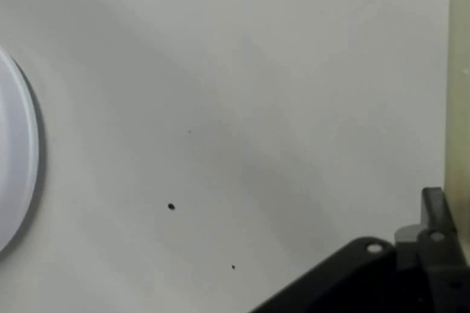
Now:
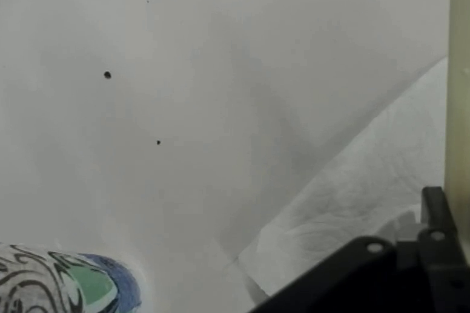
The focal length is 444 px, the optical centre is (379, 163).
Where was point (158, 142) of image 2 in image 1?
[233, 266]
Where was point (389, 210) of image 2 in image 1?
out of view
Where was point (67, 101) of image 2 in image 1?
[141, 232]
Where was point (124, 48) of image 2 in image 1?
[179, 178]
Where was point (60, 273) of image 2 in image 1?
out of view
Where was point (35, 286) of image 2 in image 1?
out of view
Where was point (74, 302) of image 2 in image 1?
out of view
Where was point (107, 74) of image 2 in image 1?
[170, 204]
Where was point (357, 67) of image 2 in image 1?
[403, 186]
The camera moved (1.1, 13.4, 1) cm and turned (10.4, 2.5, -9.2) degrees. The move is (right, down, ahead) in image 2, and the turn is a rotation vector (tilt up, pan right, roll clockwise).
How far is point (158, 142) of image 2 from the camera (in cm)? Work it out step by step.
In image 1: (233, 266)
Lens distortion: small
Without the rotation = (233, 266) rotated by (-10.4, -2.5, 9.2) degrees = (180, 329)
Shift in y = 329 − 142 = 187 px
Pixels from centre = 329 − 163 = 166 px
Depth = (focal length × move down − pixels from centre × move ahead) / shift = (444 × 13.4 − 166 × 1) / 187 = (5949.6 − 166) / 187 = 5783.6 / 187 = 30.9 cm
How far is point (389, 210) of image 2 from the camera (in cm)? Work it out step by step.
In image 1: out of view, so can't triangulate
Depth ≈ 25.8 cm
